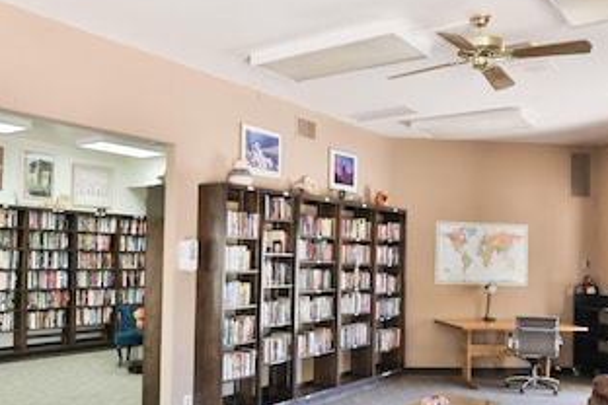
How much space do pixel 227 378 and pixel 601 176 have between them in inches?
244

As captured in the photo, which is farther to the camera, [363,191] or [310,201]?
[363,191]

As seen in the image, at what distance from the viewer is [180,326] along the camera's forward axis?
533 centimetres

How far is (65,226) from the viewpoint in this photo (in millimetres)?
9137

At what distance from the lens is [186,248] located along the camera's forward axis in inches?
212

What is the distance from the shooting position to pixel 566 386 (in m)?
8.02

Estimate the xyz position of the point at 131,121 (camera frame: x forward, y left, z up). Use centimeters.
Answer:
(492, 136, 63)

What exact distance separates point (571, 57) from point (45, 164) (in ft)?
23.2

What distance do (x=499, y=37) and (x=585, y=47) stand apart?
0.52 m

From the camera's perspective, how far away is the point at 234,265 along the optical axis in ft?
18.5

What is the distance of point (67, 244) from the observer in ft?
30.1

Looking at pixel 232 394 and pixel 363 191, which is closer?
pixel 232 394

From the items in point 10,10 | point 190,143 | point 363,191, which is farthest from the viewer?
point 363,191

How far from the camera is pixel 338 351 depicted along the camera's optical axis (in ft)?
22.4

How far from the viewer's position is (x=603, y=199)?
29.6ft

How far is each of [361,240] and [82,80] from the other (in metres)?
3.93

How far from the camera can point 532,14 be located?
14.3 feet

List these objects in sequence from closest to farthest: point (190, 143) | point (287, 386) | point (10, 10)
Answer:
point (10, 10) < point (190, 143) < point (287, 386)

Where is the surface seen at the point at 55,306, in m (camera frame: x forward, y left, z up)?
(8.90, 3.62, -1.52)

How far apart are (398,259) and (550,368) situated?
101 inches

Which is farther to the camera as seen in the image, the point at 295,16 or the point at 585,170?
the point at 585,170

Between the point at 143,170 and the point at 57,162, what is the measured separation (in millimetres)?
1449

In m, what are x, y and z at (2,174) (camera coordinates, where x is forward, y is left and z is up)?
(8.55, 4.21, 0.39)
